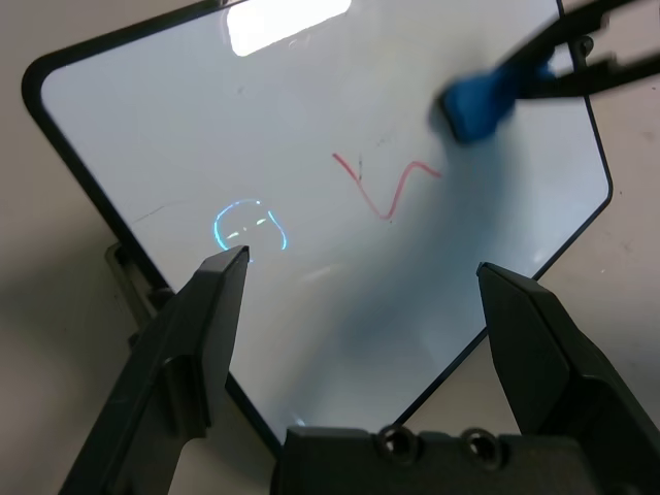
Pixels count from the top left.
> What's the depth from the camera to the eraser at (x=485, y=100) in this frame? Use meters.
approximately 0.223m
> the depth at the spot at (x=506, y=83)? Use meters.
approximately 0.224m
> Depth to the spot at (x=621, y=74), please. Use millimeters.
approximately 188mm
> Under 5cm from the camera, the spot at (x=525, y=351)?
no
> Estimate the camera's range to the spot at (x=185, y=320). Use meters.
approximately 0.085m
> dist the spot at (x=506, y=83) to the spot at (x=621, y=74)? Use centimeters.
approximately 5.3cm
